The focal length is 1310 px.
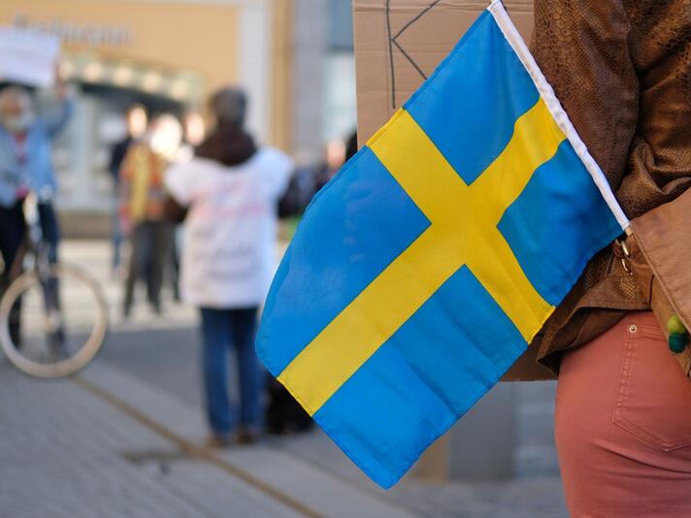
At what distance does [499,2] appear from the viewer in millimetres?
2082

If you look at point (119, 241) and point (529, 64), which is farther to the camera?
point (119, 241)

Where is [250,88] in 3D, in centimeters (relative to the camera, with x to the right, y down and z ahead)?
(-209, -377, 2909)

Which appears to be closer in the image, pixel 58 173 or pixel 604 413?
pixel 604 413

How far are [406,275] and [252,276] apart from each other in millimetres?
5012

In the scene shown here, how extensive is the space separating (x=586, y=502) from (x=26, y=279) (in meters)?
7.71

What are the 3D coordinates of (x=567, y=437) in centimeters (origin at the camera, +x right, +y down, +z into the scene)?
(32, 26, 189)

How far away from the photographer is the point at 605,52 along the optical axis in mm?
1868

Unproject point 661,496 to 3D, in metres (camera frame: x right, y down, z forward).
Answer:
(0.44, 0.33, 1.82)

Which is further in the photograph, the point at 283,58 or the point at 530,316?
the point at 283,58

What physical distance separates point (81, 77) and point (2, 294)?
18524 mm

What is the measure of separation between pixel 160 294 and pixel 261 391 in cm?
587

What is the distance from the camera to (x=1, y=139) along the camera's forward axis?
32.1 ft

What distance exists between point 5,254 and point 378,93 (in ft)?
26.2

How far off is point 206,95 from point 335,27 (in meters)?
3.22

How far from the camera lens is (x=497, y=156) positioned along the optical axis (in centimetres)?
208

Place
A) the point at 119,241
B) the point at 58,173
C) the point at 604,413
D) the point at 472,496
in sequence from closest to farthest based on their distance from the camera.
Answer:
the point at 604,413, the point at 472,496, the point at 119,241, the point at 58,173

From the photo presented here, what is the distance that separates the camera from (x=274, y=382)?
7.26 m

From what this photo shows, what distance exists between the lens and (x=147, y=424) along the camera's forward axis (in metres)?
7.53

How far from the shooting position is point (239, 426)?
23.3 feet

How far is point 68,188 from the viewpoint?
90.2 feet

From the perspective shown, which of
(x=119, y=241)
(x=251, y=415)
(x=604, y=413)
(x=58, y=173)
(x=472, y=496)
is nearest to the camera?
(x=604, y=413)

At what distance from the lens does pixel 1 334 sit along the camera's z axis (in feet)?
29.9
